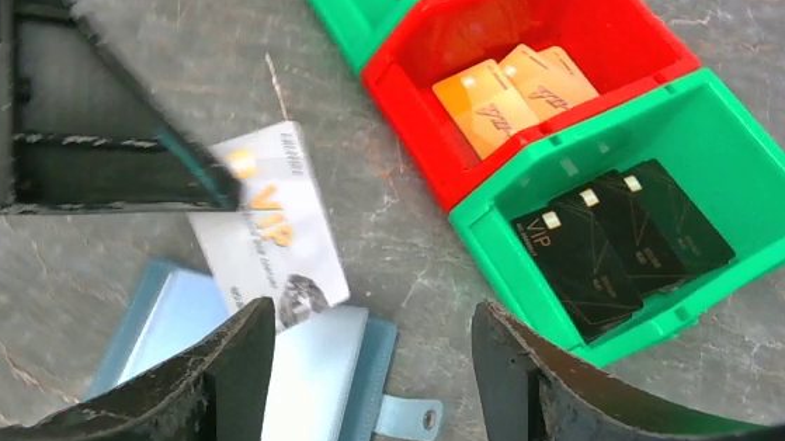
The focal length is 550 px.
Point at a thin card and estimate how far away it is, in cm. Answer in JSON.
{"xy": [561, 235], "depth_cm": 36.2}
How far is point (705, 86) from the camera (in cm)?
33.5
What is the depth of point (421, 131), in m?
0.349
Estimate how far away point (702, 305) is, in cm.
27.4
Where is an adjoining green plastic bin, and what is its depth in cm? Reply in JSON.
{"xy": [688, 125], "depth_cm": 35.7}
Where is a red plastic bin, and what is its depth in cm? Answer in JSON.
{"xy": [568, 0], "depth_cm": 40.1}
